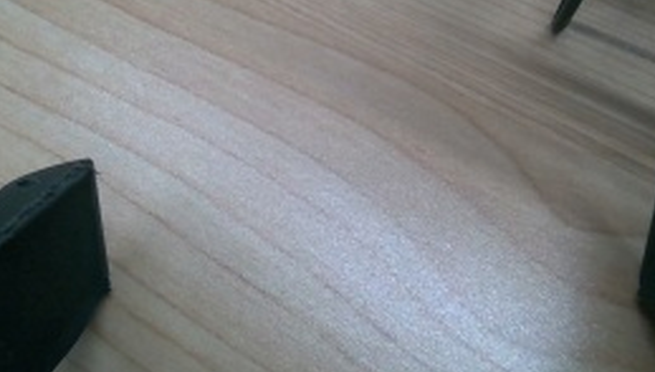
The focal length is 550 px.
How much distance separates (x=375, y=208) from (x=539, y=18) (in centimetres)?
5.9

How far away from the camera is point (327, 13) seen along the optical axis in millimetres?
122

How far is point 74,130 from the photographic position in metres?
0.11

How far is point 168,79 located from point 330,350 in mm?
64

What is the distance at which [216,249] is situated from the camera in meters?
0.10

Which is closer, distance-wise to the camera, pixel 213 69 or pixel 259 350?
pixel 259 350

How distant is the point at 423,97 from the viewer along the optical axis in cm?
11.4

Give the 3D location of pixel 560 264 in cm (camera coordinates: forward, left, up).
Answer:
(10.1, -4.2, -1.4)

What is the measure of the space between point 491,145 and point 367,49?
3.3 cm

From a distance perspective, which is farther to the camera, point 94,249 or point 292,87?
point 292,87

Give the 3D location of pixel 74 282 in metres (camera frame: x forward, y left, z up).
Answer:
(0.078, 0.036, -0.013)

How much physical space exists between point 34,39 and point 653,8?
0.14m

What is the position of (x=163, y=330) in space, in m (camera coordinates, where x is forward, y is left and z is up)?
(0.097, 0.029, -0.025)

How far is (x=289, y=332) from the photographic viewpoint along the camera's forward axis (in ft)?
0.32

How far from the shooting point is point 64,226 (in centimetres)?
7.4

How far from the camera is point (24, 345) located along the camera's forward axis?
0.224 ft

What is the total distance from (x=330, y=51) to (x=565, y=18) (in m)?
0.05

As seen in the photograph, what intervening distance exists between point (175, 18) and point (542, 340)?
0.324 feet

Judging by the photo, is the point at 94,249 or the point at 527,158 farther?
the point at 527,158

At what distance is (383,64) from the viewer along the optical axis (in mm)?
117

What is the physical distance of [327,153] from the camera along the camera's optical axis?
0.358 ft
